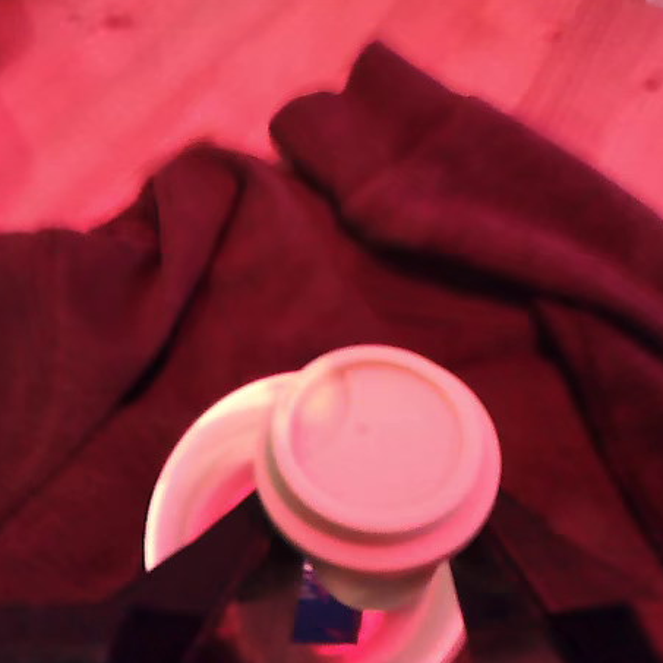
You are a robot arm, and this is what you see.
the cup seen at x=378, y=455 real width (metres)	0.035
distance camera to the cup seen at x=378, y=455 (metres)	0.097
